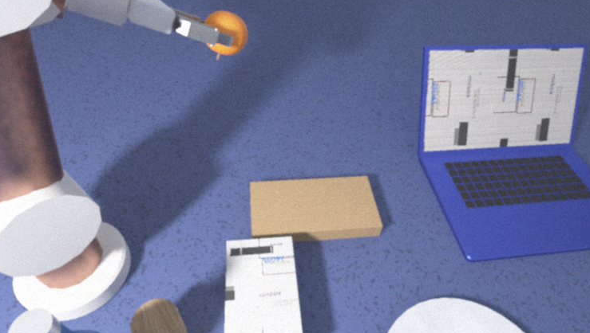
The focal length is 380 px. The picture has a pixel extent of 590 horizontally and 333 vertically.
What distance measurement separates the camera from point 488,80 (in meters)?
0.730

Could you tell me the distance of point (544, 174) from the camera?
0.735 meters

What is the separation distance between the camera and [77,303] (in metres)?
0.508

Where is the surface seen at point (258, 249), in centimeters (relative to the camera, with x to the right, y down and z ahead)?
(-5.2, 12.0, 54.4)

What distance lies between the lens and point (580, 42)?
3.744ft

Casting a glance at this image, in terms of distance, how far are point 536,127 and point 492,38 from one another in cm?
48.6

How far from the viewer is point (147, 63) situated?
94.7cm

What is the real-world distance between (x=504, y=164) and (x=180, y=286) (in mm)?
648

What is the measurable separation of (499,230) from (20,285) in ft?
2.407

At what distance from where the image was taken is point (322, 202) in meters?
0.641

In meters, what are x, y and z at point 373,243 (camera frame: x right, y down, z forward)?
(0.131, 0.129, 0.627)

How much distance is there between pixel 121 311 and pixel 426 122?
0.614m

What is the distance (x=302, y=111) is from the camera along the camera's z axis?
0.848 metres

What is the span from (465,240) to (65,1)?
0.649 metres

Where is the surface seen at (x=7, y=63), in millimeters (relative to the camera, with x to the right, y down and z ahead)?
(-240, -86, 319)

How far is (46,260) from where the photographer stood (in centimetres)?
43.7

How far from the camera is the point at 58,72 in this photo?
35.59 inches

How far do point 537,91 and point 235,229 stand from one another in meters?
0.660
